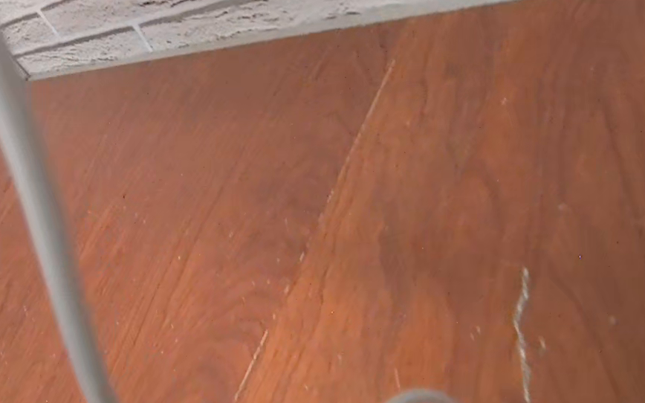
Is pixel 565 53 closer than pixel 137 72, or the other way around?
pixel 565 53

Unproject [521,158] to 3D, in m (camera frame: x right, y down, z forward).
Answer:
(0.082, -0.017, 0.275)

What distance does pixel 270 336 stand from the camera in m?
0.26

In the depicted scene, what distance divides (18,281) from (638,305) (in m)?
0.37

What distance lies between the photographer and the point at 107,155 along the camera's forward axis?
0.42m

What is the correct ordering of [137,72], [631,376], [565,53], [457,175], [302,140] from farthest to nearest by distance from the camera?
1. [137,72]
2. [302,140]
3. [565,53]
4. [457,175]
5. [631,376]

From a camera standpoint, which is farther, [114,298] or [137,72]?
[137,72]

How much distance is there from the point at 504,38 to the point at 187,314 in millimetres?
221

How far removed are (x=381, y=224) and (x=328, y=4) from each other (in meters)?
0.21

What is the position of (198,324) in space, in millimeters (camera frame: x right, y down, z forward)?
(-69, 65, 276)

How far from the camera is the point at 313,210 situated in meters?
0.30

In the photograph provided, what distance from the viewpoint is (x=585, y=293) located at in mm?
230

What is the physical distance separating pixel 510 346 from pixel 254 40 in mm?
303

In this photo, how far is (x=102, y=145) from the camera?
0.43 metres

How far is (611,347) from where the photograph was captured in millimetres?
216

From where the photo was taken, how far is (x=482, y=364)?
0.22 meters

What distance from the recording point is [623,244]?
23.8 cm
